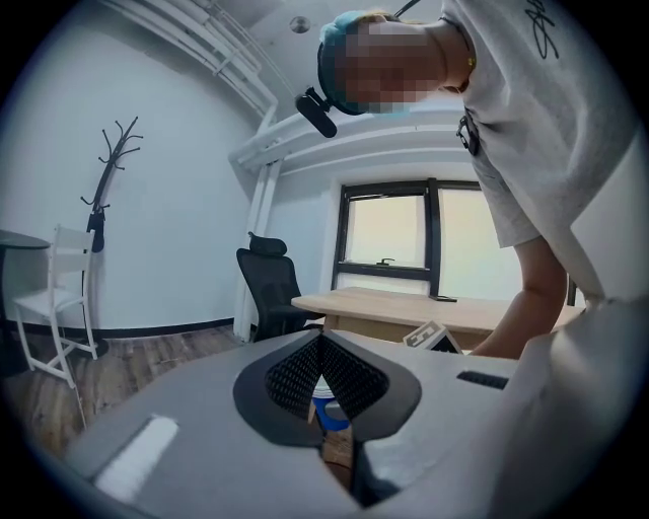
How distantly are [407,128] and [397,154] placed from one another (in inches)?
9.64

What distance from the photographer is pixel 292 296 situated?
41.36 inches

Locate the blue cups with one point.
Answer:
(329, 411)

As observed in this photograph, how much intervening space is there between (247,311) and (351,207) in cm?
154.1

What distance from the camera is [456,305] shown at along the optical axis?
1.764ft

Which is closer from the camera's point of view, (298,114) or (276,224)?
(298,114)

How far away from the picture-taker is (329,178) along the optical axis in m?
1.404

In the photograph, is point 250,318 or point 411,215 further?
point 250,318

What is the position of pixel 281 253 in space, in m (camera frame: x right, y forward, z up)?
(-0.325, 1.180, 0.020)

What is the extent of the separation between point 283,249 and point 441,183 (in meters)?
1.568

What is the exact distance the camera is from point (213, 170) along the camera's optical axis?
132.3cm

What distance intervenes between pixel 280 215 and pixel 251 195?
603 millimetres

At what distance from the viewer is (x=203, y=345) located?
3.540 ft

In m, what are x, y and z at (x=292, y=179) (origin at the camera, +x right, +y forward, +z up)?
(-0.347, 1.635, 0.876)

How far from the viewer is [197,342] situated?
3.558ft

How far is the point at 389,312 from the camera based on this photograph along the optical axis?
0.417 m

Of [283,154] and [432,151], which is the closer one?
[432,151]

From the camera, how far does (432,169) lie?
105.8 cm
